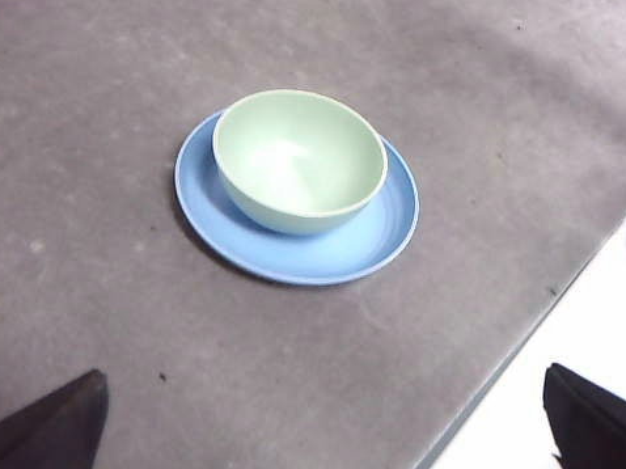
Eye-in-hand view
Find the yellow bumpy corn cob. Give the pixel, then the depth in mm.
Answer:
I can't find the yellow bumpy corn cob in this picture.
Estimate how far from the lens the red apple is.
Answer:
I can't spot any red apple.
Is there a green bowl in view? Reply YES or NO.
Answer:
YES
